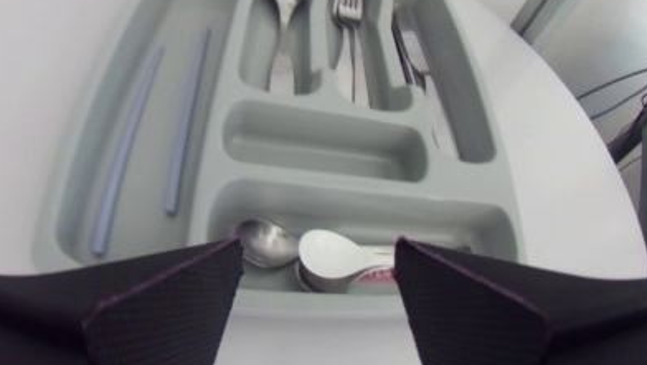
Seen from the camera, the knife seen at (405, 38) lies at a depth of 14 in.
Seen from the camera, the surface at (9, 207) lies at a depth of 7 in.
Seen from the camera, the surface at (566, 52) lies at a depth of 31 in.
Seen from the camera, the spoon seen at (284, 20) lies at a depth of 13 in.
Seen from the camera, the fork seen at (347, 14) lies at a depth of 14 in.
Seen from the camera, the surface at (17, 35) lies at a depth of 10 in.
